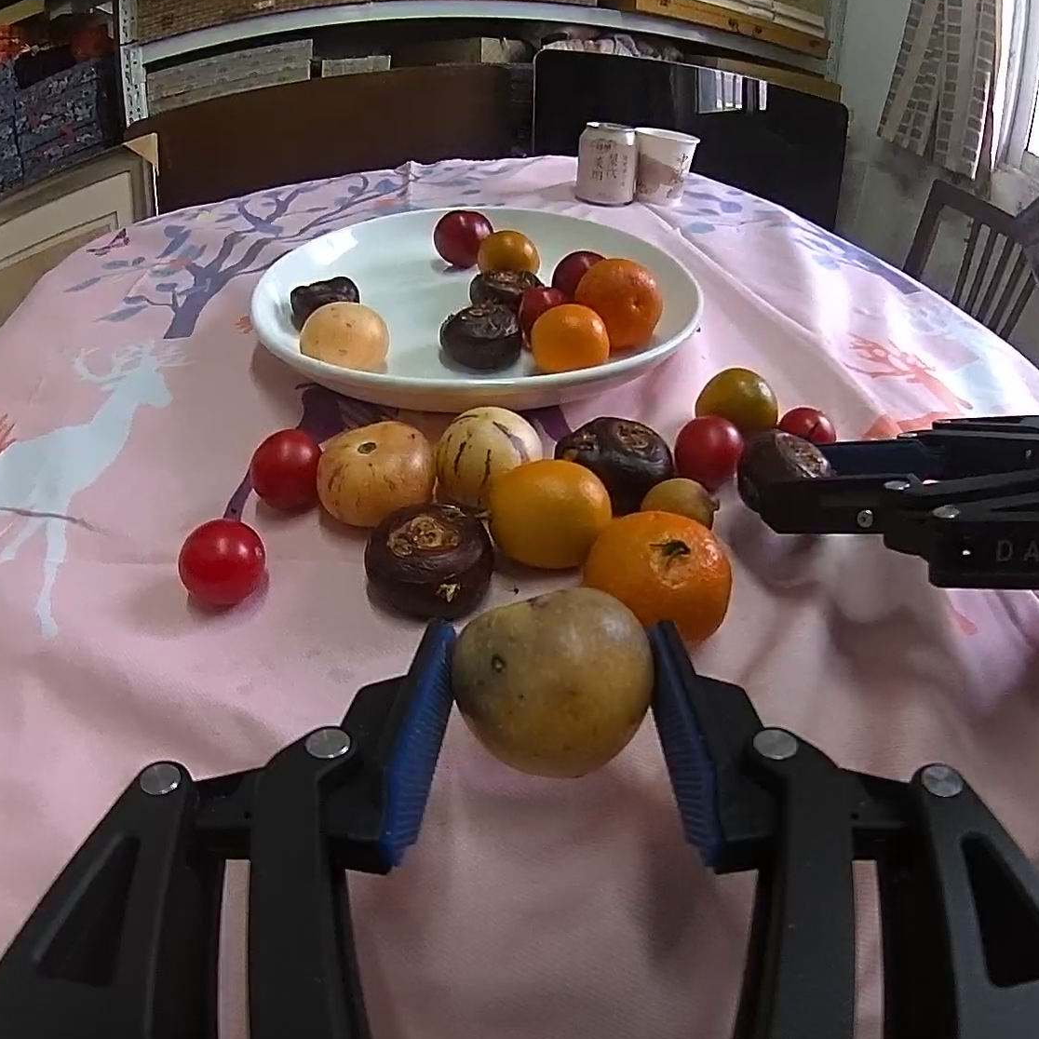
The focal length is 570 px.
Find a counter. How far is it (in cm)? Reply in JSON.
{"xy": [93, 721], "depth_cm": 12.6}
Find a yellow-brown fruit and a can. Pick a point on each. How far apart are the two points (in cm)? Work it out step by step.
Yellow-brown fruit: at (554, 681), depth ≈ 9.9 cm
Can: at (607, 164), depth ≈ 53.3 cm
Gap in the image plane ≈ 38.9 cm
Depth gap = 53.3 − 9.9 = 43.4 cm
Straight-line distance = √(gap in the image plane² + depth gap²) = √(38.9² + 43.4²) = 58.3 cm
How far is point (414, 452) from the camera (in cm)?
19.5
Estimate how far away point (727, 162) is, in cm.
126.6
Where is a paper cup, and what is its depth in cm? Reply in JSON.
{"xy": [666, 164], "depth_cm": 54.3}
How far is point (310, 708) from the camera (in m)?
0.147
